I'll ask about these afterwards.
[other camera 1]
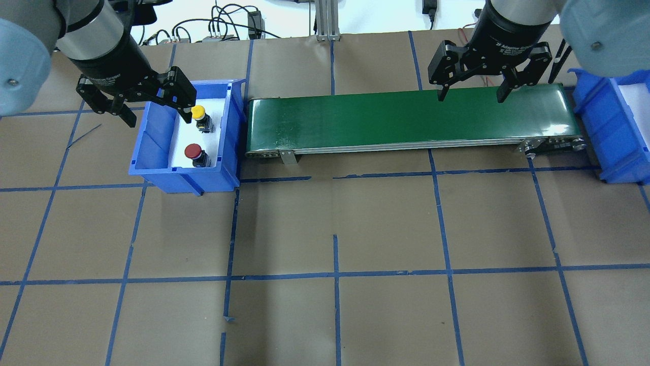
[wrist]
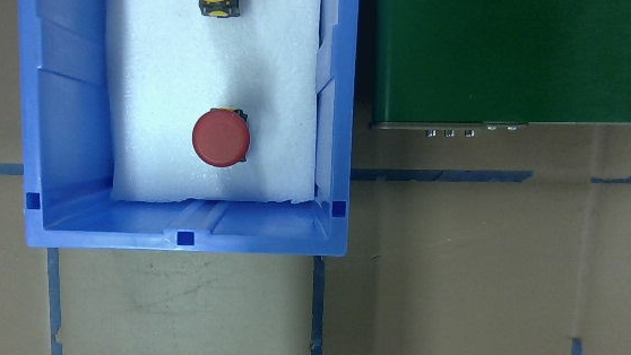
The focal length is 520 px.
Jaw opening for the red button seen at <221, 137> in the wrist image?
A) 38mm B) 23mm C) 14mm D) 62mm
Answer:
A
